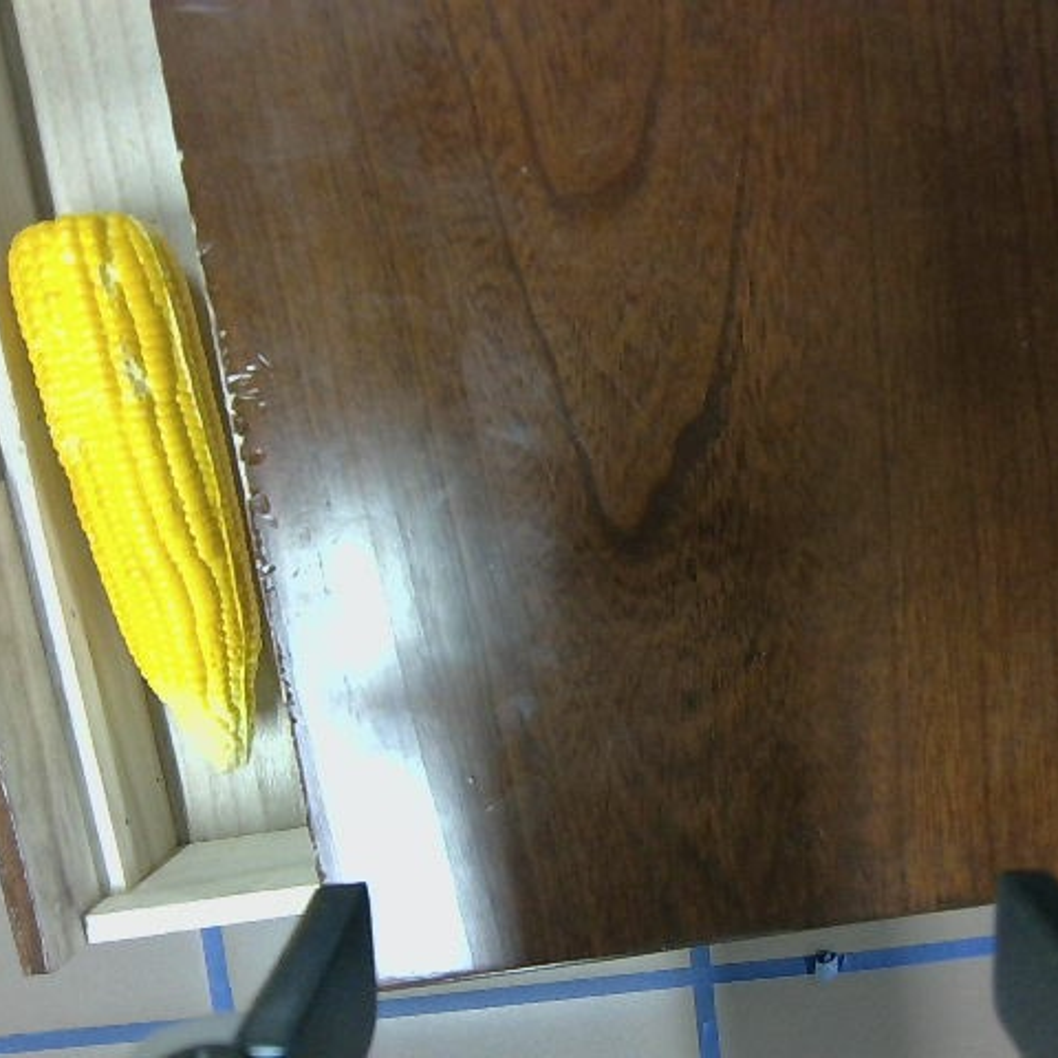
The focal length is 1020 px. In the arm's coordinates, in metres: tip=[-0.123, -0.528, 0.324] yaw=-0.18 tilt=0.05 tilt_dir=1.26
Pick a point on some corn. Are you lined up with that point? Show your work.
Corn: pixel (109, 325)
Going straight down, the gripper lands at: (643, 714)
Error right in the picture ≈ -0.157 m
Error up in the picture ≈ 0.114 m
Picture right, in the arm's axes = (cos(yaw), sin(yaw)) = (cos(-0.18), sin(-0.18)) = (0.984, -0.179)
Picture up, in the arm's axes = (-sin(yaw), cos(yaw)) = (0.179, 0.984)
Move = error right · picture right + error up · picture up = -0.157 · (0.984, -0.179) + 0.114 · (0.179, 0.984) = (-0.134, 0.140) m
Target = tip + move = (-0.123, -0.528) + (-0.134, 0.140) = (-0.257, -0.388) m
Distance to move = √((-0.134)² + 0.140²) = 0.194 m
Lined up (within 0.02 m)? 0.194 ≥ 0.02, so no
